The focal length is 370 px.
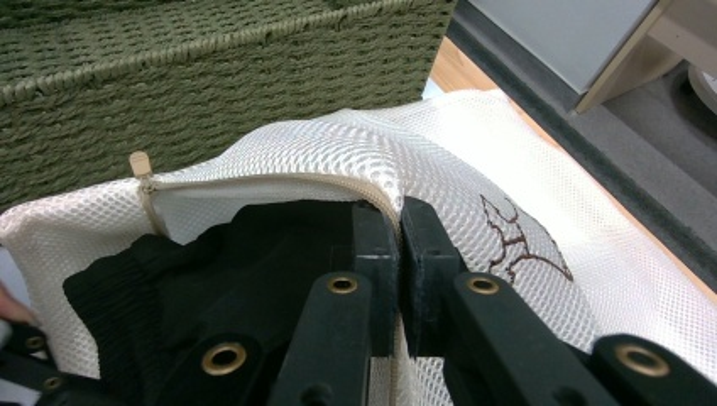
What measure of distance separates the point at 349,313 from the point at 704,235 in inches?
56.45

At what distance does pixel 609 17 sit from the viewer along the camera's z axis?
1105mm

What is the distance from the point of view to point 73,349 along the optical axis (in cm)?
18.6

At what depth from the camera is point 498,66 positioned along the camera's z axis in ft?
4.70

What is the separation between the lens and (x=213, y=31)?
1.318ft

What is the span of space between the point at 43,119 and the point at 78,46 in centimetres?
22.7

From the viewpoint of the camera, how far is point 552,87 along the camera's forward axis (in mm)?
1318

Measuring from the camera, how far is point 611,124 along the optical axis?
129.1 centimetres

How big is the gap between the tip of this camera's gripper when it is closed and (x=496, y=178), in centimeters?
25.3

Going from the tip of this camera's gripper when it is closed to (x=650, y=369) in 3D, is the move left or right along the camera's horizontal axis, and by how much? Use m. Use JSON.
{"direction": "right", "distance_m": 0.034}

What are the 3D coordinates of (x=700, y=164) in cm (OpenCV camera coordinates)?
(115.5, -13.1, 122.4)

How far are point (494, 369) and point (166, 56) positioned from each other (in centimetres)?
22.9

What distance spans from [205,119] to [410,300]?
22.7 centimetres

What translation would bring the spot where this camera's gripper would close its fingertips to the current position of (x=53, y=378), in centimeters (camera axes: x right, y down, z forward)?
(-14.5, 7.0, 5.1)

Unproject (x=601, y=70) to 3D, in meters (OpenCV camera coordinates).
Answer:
(0.797, -0.436, 1.186)

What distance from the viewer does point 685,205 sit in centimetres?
112.4

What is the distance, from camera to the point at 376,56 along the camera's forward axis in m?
0.29

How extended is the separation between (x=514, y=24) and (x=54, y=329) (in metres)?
1.58

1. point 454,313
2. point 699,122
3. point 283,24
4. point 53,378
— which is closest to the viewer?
point 454,313

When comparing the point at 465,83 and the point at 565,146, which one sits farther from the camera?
the point at 565,146

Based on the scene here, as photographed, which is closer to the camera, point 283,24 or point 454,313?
point 454,313

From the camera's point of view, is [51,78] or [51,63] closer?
[51,78]

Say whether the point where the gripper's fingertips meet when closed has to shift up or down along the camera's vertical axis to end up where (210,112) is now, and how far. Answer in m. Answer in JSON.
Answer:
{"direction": "up", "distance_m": 0.072}

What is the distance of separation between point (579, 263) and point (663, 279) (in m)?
0.07

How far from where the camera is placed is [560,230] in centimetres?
31.1

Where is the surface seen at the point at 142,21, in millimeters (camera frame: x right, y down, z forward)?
(-234, -200, 398)

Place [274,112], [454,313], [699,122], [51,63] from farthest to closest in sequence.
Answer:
[699,122]
[51,63]
[274,112]
[454,313]
